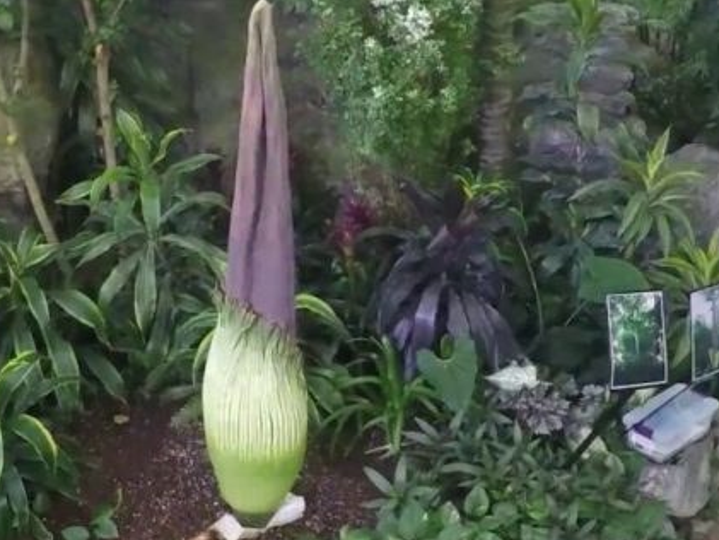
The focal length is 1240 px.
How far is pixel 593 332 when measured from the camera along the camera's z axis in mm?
3604

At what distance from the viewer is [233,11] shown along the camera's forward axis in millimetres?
4165

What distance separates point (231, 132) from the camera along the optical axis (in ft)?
13.5

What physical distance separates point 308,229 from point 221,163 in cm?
37

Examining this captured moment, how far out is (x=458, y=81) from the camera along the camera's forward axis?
137 inches

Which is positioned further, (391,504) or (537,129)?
(537,129)

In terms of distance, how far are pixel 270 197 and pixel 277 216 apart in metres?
0.04

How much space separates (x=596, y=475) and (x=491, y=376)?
37cm

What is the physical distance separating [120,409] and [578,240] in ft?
4.69

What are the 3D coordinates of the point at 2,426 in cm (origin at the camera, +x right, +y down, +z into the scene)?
(-89, 39, 307)

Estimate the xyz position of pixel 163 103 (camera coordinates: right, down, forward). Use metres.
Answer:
(-0.63, -0.54, 3.98)

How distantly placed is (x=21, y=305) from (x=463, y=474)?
1.29 meters

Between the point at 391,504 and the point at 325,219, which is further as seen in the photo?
the point at 325,219

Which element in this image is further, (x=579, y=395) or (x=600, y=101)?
(x=600, y=101)

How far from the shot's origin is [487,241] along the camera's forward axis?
3501 mm

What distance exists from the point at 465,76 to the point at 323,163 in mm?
741

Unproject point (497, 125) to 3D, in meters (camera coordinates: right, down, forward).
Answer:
(0.43, -0.45, 3.86)

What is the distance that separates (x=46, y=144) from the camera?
3.80 meters

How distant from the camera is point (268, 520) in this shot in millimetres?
3085

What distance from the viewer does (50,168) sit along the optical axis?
387 centimetres

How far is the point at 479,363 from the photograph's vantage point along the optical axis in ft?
11.1
